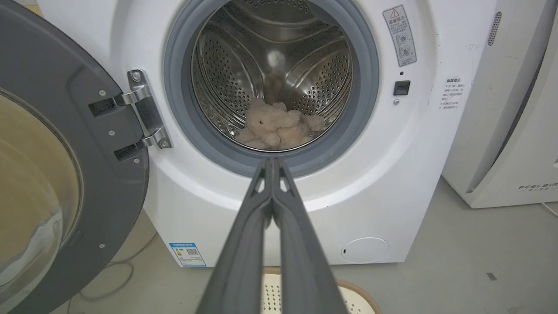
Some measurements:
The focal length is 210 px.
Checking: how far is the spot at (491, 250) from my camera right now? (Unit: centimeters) 55.6 centimeters
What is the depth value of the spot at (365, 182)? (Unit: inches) 16.0 inches
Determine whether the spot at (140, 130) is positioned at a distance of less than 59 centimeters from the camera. Yes
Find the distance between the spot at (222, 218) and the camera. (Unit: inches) 18.5 inches
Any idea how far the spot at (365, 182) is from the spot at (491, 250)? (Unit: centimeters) 50.4 centimeters
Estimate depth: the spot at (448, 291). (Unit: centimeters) 49.0 centimeters
